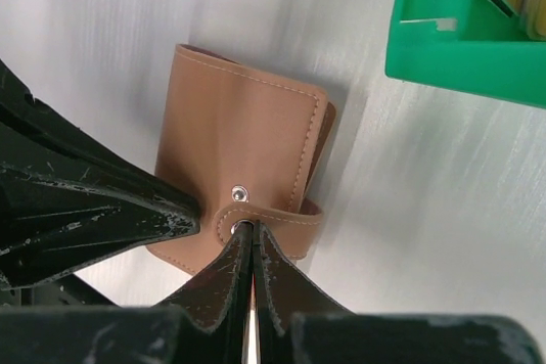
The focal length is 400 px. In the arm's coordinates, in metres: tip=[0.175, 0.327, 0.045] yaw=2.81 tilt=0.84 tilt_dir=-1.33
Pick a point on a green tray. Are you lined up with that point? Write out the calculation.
Green tray: pixel (453, 41)
Where the gripper would land if it went straight down: (272, 221)
Error right in the picture ≈ 0.063 m
Error up in the picture ≈ 0.062 m
Picture right, in the arm's axes = (cos(yaw), sin(yaw)) = (cos(2.81), sin(2.81)) = (-0.946, 0.326)
Picture up, in the arm's axes = (-sin(yaw), cos(yaw)) = (-0.326, -0.946)
Move = error right · picture right + error up · picture up = 0.063 · (-0.946, 0.326) + 0.062 · (-0.326, -0.946) = (-0.080, -0.038) m
Target = tip + move = (0.175, 0.327) + (-0.080, -0.038) = (0.095, 0.289) m
Length of the move = √((-0.080)² + (-0.038)²) = 0.089 m
Lined up (within 0.02 m)? 0.089 ≥ 0.02, so no
